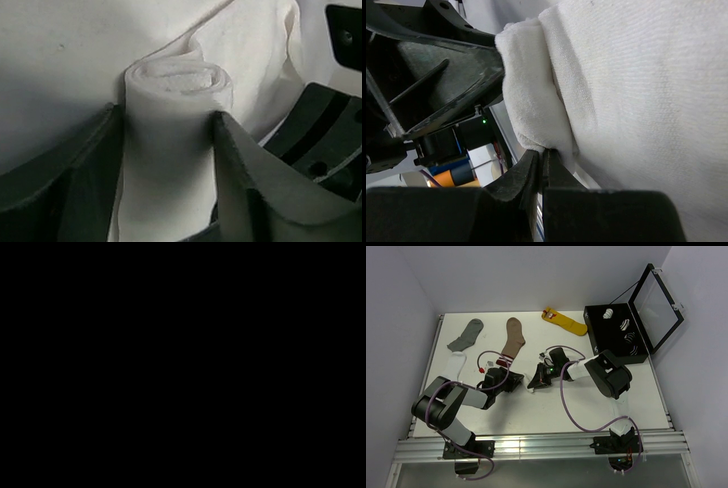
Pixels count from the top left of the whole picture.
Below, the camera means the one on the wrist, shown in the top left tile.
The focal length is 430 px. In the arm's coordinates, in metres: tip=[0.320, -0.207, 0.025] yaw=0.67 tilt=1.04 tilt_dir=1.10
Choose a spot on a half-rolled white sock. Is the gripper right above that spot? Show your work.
Half-rolled white sock: at (172, 89)
Spot straight below the gripper: (164, 118)
Gap right in the picture ≈ -0.001 m
Gap up in the picture ≈ 0.013 m
Picture right, in the arm's axes = (cos(yaw), sin(yaw)) = (cos(0.67), sin(0.67)) = (0.784, 0.621)
Picture up, in the arm's axes = (-sin(yaw), cos(yaw)) = (-0.621, 0.784)
Move = gap right * picture right + gap up * picture up = -0.001 * (0.784, 0.621) + 0.013 * (-0.621, 0.784) = (-0.009, 0.010) m
Goal = tip + move = (0.320, -0.207) + (-0.009, 0.010) = (0.311, -0.197) m
Distance to move = sqrt((-0.009)^2 + 0.010^2) = 0.013 m
Lined up (within 0.02 m)? 0.013 < 0.02, so yes
